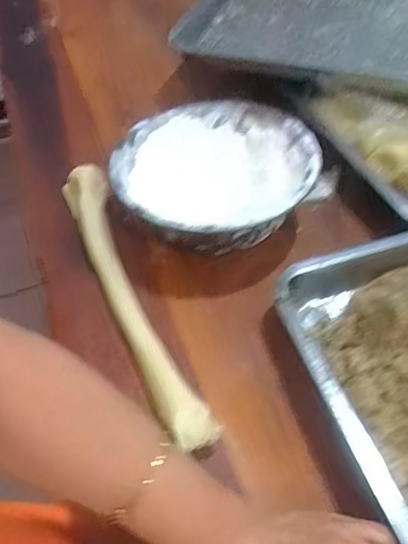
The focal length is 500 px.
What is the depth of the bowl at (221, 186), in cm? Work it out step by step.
Edges: (108, 177), (336, 177)
Physical size ≈ 26.6 cm
Size in the image = 336 - 108 = 228 px
Distance = focal length × physical size / size in the image = 500 × 26.6 / 228 = 58.3 cm
